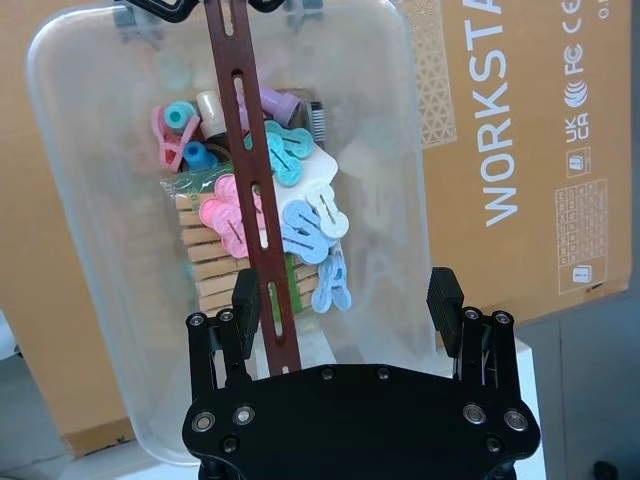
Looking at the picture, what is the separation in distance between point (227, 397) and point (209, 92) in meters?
0.272

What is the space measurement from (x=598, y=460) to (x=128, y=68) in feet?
5.141

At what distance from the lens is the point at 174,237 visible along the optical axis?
0.342m

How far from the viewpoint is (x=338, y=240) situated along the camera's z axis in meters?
0.363

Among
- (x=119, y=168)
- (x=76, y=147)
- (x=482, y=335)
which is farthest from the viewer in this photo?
(x=119, y=168)

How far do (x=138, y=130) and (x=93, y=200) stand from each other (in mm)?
128

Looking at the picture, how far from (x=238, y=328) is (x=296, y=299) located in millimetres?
206

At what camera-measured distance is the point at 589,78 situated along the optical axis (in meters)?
0.390

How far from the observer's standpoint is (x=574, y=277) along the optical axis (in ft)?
1.459

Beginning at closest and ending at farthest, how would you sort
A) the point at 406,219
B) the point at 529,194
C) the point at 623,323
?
the point at 406,219 → the point at 529,194 → the point at 623,323

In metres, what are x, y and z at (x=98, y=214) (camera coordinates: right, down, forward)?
(-0.118, -0.014, 0.209)

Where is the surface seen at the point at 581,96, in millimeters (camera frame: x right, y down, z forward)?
(266, -146, 393)

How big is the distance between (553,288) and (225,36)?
0.436 metres

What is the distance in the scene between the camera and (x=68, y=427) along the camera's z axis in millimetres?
391

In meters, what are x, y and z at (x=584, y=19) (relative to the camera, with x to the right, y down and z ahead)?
(0.257, -0.214, 0.376)

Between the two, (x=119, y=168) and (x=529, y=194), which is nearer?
(x=119, y=168)

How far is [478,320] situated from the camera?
0.150 meters

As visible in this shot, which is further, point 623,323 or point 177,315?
point 623,323

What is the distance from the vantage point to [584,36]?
1.246ft

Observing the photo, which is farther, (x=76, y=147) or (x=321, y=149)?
(x=321, y=149)

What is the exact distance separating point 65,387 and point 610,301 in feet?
4.160

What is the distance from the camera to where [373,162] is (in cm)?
36.5

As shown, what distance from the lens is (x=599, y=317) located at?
108.3 centimetres
